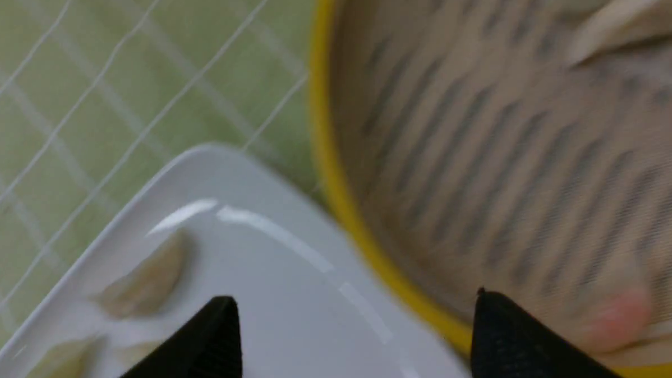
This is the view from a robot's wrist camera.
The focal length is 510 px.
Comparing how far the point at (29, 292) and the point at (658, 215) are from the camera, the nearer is the point at (658, 215).
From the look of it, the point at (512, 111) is 230 mm from the camera.
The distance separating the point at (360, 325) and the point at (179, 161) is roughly 123 mm.
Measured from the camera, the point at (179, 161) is 256 mm away.
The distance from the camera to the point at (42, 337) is 271 mm.
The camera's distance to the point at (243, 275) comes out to 267 mm.
